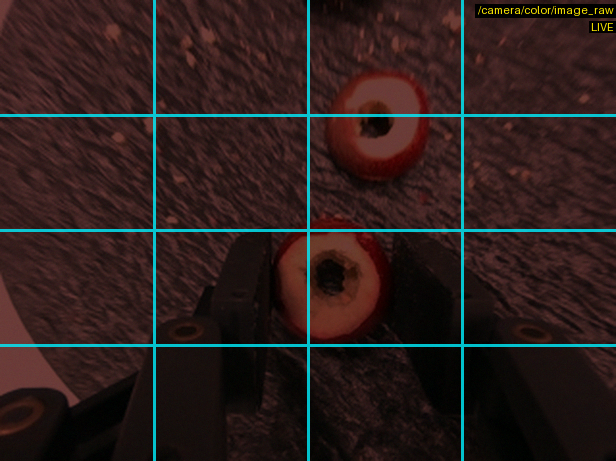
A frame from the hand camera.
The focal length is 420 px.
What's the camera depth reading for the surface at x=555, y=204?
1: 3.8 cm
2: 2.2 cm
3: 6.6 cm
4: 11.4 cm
4
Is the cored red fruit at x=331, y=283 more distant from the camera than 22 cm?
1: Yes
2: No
2
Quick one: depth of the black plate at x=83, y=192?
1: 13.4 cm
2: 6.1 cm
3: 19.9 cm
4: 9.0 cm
1
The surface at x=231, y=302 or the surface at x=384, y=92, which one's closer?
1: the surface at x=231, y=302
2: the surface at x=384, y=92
1
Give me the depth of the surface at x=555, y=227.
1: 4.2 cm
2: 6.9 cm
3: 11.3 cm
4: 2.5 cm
3
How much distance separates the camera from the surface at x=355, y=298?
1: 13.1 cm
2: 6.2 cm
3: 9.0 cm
3
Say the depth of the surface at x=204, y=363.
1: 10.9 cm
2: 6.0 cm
2
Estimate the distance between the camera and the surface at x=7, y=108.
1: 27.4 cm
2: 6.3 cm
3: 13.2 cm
3
